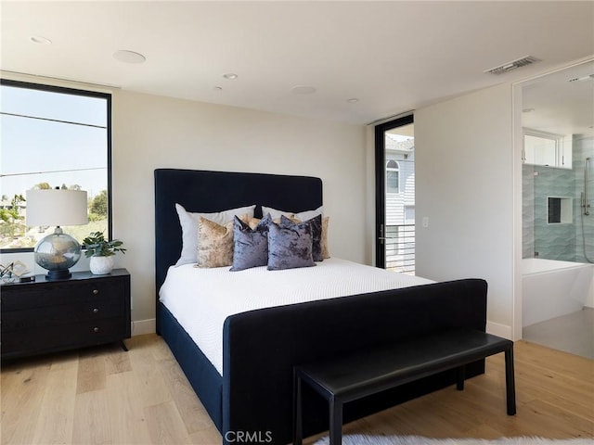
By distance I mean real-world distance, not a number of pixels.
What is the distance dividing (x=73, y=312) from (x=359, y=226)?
333cm

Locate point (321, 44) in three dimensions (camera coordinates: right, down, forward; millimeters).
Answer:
(170, -1225, 2443)

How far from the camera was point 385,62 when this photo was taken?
9.00ft

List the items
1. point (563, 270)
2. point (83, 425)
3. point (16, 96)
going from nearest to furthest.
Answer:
point (83, 425), point (16, 96), point (563, 270)

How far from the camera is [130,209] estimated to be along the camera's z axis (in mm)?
3418

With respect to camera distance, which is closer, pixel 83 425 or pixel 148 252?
pixel 83 425

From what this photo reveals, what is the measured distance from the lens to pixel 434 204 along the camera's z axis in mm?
3855

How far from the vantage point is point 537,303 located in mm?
3449

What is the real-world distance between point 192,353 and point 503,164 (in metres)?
3.03

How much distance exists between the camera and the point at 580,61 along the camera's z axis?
2730 millimetres

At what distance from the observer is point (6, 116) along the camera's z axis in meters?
3.01

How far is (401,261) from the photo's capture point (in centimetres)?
452

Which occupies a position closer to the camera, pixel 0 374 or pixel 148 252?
pixel 0 374

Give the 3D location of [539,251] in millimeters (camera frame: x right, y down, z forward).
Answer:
(2359, 284, 3445)

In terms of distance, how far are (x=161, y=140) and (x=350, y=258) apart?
106 inches

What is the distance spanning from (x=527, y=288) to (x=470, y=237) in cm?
68

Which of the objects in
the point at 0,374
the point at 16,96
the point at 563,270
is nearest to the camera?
the point at 0,374

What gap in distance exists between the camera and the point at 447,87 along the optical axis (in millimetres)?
3285

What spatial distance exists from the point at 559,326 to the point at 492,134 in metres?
1.95

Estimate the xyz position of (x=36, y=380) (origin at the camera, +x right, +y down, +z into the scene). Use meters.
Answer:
(-1.83, 1.11, 2.49)

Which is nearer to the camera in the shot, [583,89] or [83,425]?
[83,425]

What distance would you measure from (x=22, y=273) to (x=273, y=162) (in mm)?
2578

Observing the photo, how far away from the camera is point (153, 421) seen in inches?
78.2
